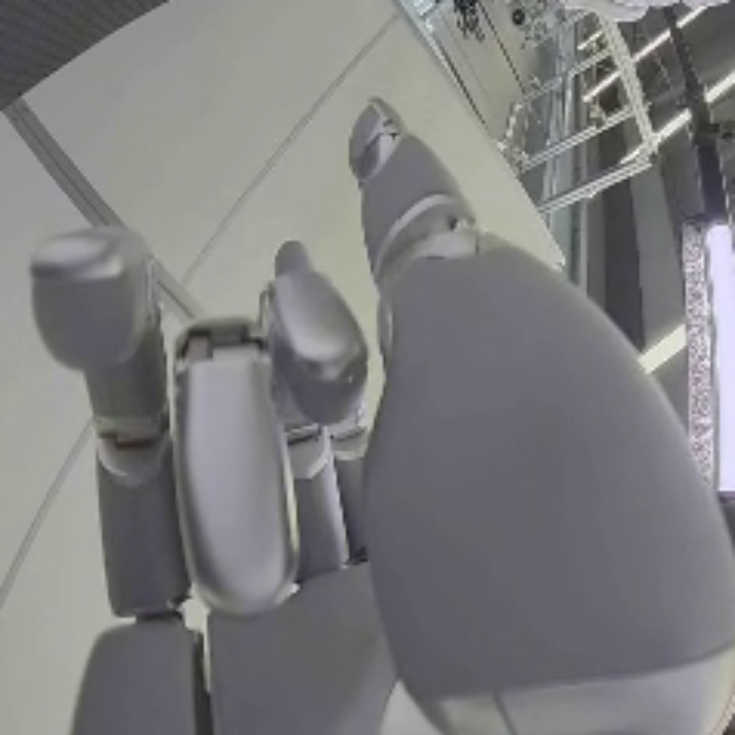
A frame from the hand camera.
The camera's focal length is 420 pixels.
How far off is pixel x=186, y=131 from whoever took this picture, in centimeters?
In camera coordinates, pixel x=186, y=131 has a depth of 103.5cm.
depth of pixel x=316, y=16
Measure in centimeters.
From the viewpoint of this photo, pixel x=316, y=16 is 118.2cm away.
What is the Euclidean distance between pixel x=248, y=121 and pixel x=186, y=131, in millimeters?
In the real scene, pixel x=248, y=121 and pixel x=186, y=131 are separated by 196mm, point to point.
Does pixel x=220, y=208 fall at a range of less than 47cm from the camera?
No
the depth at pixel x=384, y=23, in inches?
In camera coordinates, pixel x=384, y=23 has a depth of 51.5in.
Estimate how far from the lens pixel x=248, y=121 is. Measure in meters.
In camera coordinates, pixel x=248, y=121 has a depth of 1.148m.
